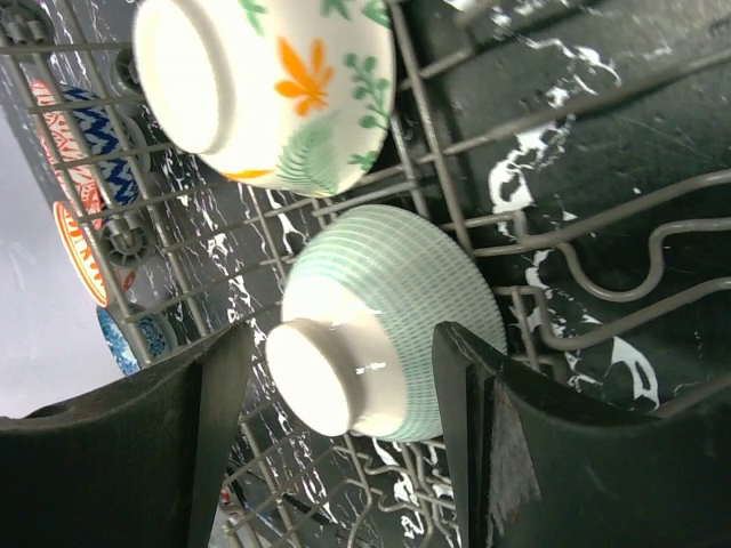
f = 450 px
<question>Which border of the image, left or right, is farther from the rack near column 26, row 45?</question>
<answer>right</answer>
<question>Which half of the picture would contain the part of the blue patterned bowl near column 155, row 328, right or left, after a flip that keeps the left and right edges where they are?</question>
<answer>left</answer>
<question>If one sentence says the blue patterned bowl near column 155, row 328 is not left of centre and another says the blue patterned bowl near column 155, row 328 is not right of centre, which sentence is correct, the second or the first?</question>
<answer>the second</answer>
